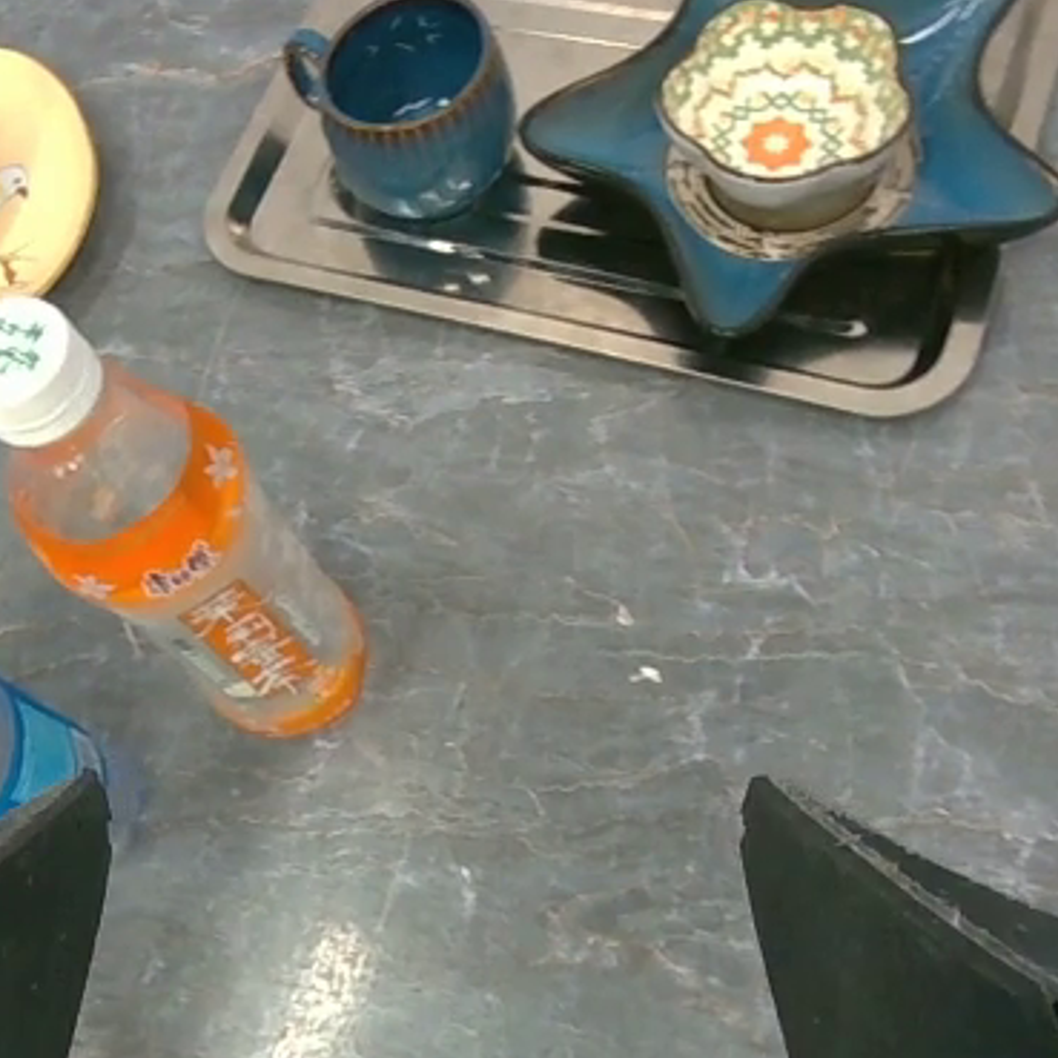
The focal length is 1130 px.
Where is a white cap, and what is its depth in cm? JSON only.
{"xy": [27, 374], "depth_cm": 24.6}
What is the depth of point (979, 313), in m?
0.443
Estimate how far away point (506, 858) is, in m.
0.415
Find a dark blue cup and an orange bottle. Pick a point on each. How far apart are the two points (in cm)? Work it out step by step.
Dark blue cup: at (408, 90), depth ≈ 50.1 cm
Orange bottle: at (141, 506), depth ≈ 27.9 cm
Offset across the image ≈ 22.4 cm
Depth offset = 50.1 − 27.9 = 22.2 cm
Straight-line distance = √(offset across the image² + depth offset²) = √(22.4² + 22.2²) = 31.5 cm
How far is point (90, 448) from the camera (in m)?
0.267
